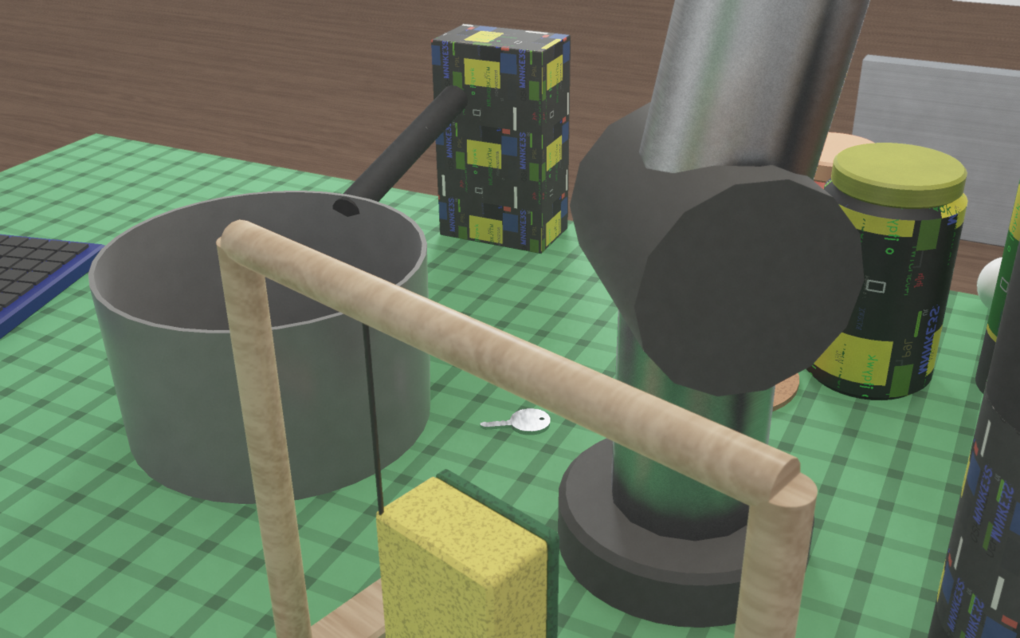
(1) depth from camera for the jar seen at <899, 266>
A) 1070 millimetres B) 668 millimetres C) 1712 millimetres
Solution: B) 668 millimetres
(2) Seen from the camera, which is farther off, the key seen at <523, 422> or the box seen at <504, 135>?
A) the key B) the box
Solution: B) the box
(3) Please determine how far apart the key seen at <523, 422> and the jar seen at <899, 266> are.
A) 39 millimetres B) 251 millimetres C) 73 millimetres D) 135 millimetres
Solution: B) 251 millimetres
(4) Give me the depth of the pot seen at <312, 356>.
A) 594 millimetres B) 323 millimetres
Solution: A) 594 millimetres
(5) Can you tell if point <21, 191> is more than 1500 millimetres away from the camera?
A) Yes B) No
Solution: B) No
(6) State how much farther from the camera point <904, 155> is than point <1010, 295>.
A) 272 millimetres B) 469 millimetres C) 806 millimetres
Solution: A) 272 millimetres
